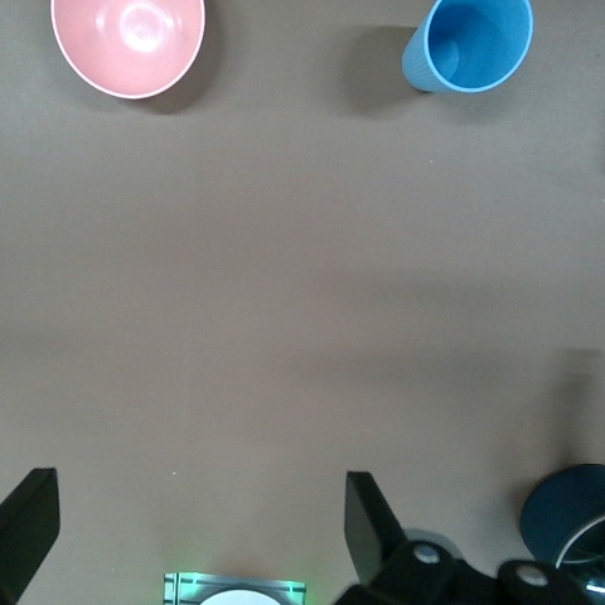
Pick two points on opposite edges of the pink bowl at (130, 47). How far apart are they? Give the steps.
Physical size ≈ 12.3 cm
Edges: (61, 49), (198, 49)
Apparent size = 198 − 61 = 137 px
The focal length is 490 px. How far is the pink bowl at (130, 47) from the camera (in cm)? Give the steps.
Depth = focal length × physical size ÷ apparent size = 490 × 12.3 ÷ 137 = 44.0 cm
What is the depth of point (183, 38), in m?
0.455
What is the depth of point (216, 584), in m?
0.668
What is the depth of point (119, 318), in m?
0.559
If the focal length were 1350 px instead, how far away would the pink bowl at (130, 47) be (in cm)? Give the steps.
Depth = focal length × physical size ÷ apparent size = 1350 × 12.3 ÷ 137 = 121.2 cm
